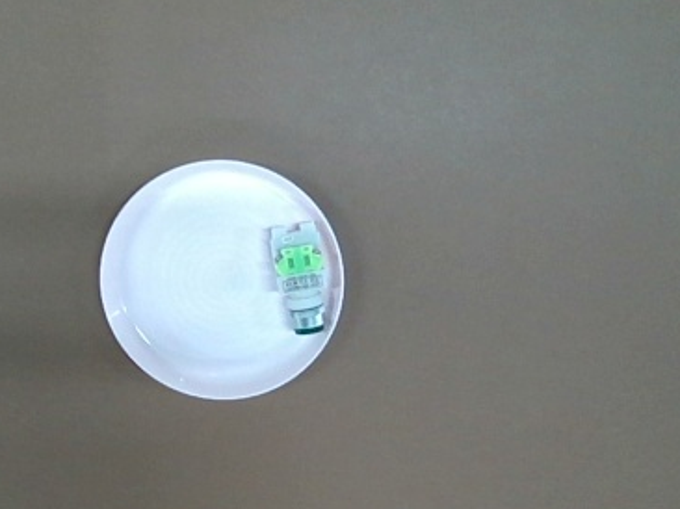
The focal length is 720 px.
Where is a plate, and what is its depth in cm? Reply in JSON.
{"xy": [196, 311], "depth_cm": 56.3}
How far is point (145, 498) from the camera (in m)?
0.604
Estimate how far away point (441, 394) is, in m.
0.585
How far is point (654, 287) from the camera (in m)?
0.565
